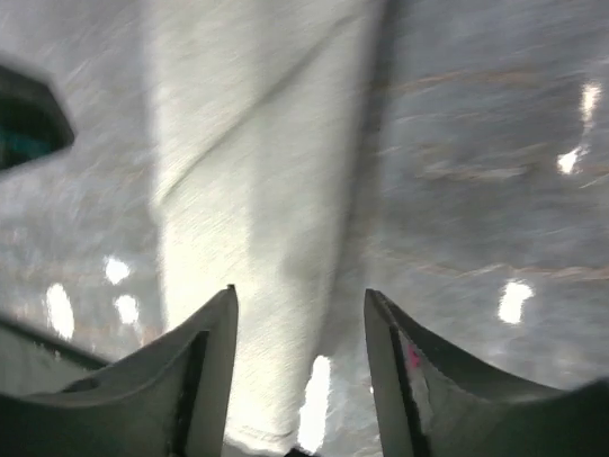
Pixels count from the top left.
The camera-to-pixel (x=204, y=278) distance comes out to 21.4 centimeters.
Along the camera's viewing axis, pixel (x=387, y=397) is 10.7 centimeters out.
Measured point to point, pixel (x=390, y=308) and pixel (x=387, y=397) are 2.4 centimeters apart.
